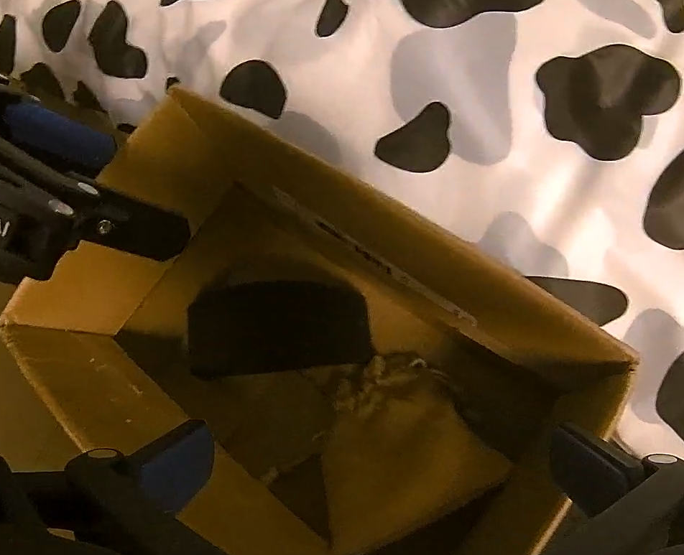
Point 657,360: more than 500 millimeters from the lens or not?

No

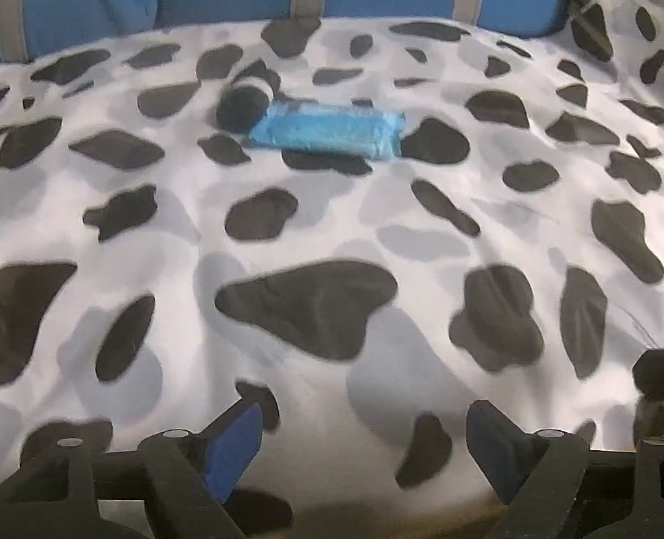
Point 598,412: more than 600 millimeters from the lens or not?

No

